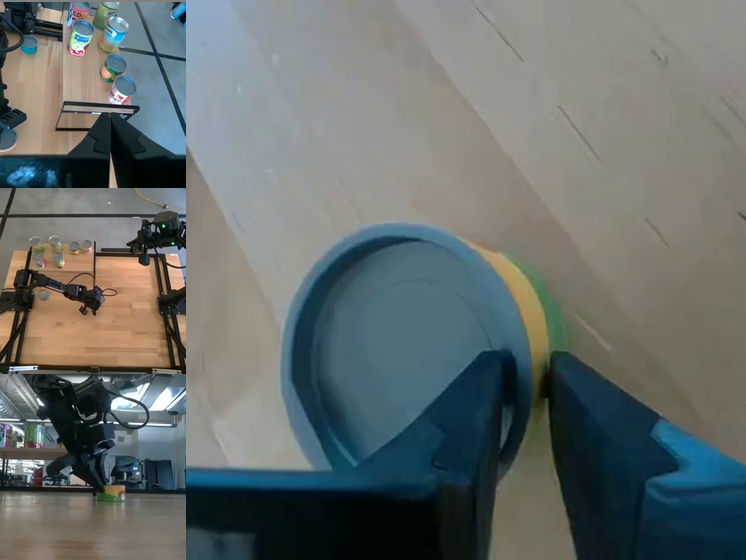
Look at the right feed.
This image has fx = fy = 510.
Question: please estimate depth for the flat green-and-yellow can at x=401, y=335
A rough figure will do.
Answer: 5 inches

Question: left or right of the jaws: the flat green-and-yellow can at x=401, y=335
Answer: left

